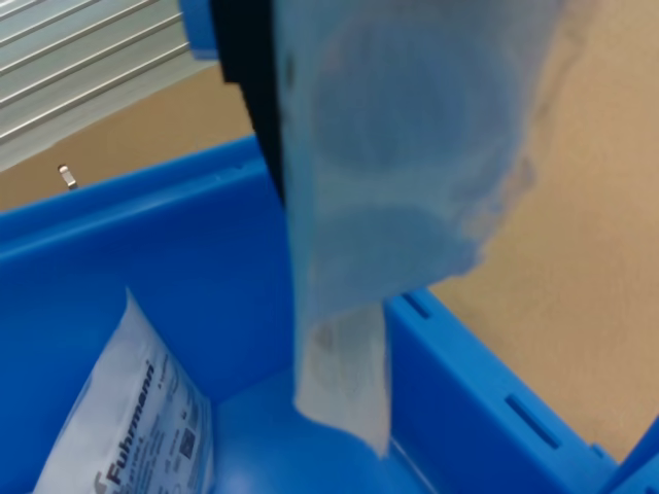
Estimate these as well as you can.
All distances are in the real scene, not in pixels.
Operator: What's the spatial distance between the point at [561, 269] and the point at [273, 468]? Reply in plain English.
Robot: They're about 6 inches apart.
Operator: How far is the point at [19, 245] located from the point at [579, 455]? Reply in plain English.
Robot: I get 7 inches.
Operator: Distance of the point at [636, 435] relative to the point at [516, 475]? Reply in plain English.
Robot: Roughly 3 inches.
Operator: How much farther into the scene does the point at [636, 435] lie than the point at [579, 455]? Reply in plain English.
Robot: 2 inches more distance.
